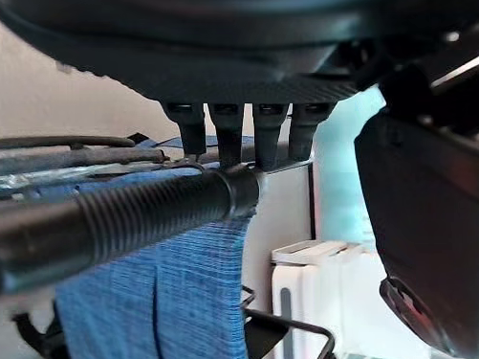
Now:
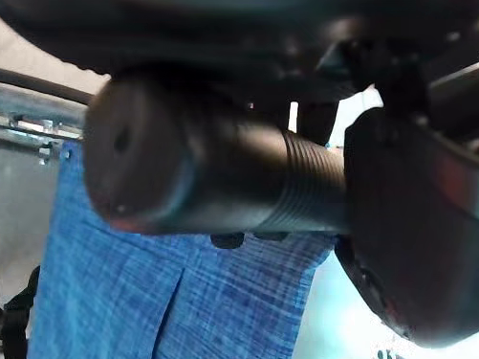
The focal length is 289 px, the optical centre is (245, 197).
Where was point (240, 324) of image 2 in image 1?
[202, 298]
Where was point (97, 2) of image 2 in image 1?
on the gripper
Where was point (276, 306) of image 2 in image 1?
[219, 278]
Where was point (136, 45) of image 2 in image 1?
on the gripper
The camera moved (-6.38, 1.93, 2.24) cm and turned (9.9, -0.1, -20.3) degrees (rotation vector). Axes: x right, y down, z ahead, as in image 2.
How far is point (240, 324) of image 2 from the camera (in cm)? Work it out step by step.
Same point in image 1: (202, 298)
Lens distortion: small
With the camera's turn undone = (202, 298) rotated by (-9.9, 0.1, 20.3) degrees = (155, 334)
Shift in x = 155 - 240 = -85 px
Pixels from centre = 155 - 245 = -90 px
Depth = (focal length * move right - pixels from centre * move ahead) / shift = (289 * (-6.38) - (-90) * 2.24) / (-85) = (-1843.82 - (-201.6)) / (-85) = -1642.22 / (-85) = 19.3 cm
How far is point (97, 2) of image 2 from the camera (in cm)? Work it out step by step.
Same point in image 1: it moves with the camera, so can't triangulate
Depth ~ 4.3 cm
